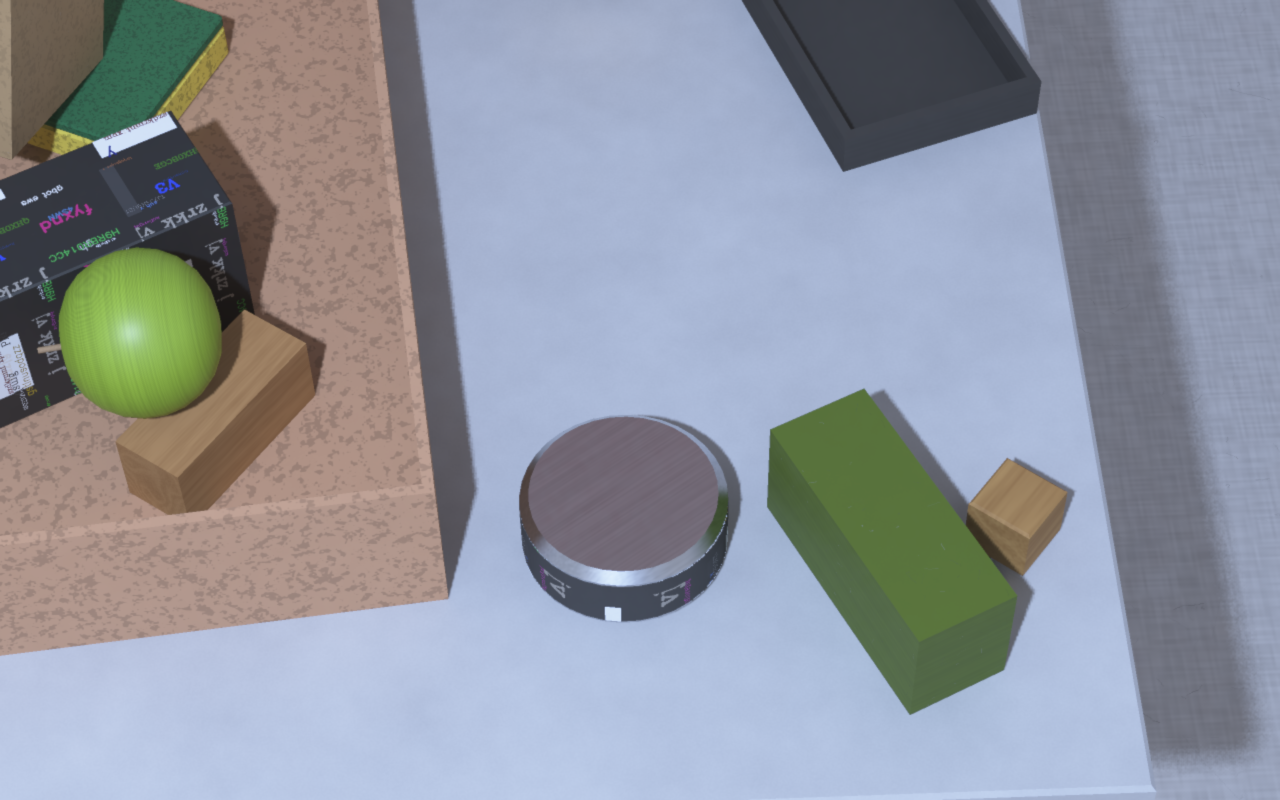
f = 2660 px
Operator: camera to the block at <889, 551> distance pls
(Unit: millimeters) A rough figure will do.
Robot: The distance between the lens and the block at <889, 551> is 1034 millimetres.
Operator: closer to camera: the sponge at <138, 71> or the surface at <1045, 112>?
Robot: Looking at the sponge at <138, 71> and the surface at <1045, 112>, the camera sits closer to the sponge at <138, 71>.
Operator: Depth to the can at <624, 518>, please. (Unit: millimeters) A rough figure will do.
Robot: The z-distance from the camera to the can at <624, 518> is 1068 millimetres.
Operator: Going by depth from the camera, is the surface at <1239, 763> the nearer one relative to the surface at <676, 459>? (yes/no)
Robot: No.
